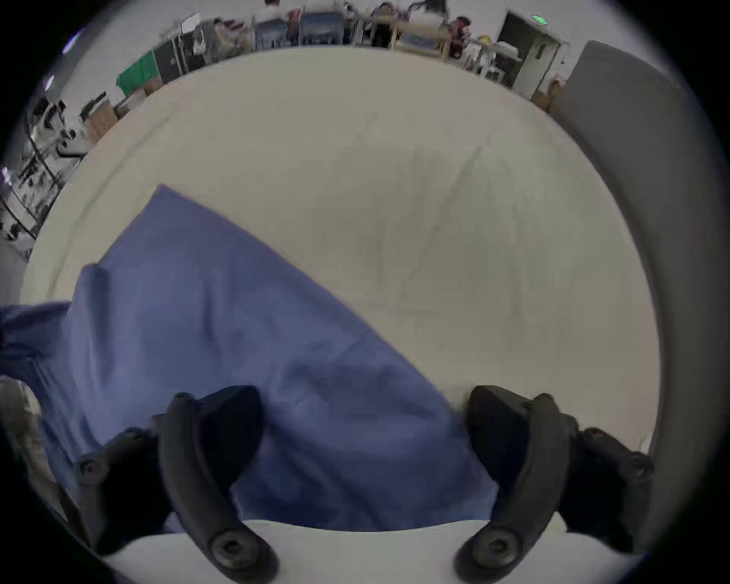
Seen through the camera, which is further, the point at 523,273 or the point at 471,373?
the point at 523,273

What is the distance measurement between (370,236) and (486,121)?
25.3cm

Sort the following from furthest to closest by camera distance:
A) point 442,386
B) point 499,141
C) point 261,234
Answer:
point 499,141 → point 261,234 → point 442,386

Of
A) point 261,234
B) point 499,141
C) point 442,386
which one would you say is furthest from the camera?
point 499,141

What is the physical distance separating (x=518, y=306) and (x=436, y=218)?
3.41 inches

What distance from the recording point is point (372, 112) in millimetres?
180

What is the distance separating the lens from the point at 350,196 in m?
0.144

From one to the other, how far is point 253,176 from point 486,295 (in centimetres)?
20.1

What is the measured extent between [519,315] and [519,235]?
6.5cm

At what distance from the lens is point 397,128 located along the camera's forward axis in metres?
0.172

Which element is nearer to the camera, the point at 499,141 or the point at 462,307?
the point at 462,307

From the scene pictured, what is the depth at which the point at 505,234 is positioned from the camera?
0.143 metres

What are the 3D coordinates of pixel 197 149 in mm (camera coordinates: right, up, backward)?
(-194, 167, -165)

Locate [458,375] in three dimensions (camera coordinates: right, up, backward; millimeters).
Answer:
(53, -47, -111)

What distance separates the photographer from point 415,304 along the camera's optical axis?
0.125 metres

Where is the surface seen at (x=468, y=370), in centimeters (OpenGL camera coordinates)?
(6.0, -4.5, -11.2)

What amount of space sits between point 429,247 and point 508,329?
0.254 ft

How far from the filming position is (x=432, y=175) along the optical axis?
150 millimetres

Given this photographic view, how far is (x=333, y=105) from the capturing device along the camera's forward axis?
183mm

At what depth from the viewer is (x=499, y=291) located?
5.22 inches

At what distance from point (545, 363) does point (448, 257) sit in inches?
4.21

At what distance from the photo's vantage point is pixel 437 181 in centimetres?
14.8
